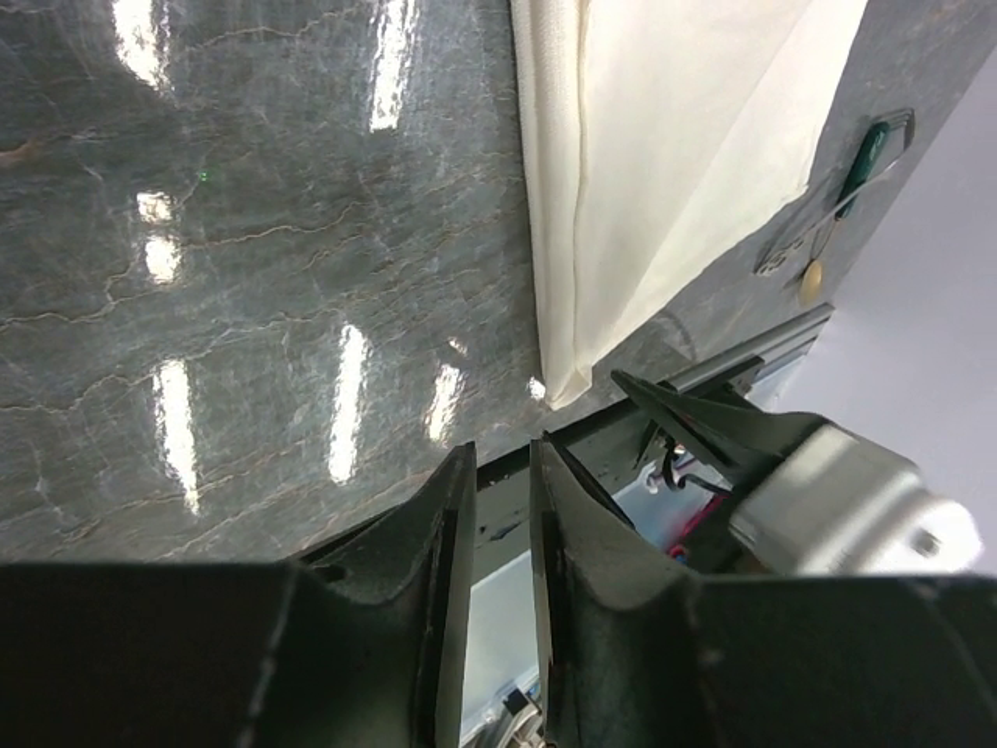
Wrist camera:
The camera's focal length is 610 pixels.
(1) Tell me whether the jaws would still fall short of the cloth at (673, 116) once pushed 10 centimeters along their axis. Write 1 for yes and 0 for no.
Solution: 1
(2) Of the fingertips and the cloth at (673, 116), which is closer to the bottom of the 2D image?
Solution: The fingertips are nearer the bottom of the 2D image than the cloth at (673, 116).
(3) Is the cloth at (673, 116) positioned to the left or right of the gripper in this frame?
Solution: It's right for the cloth at (673, 116).
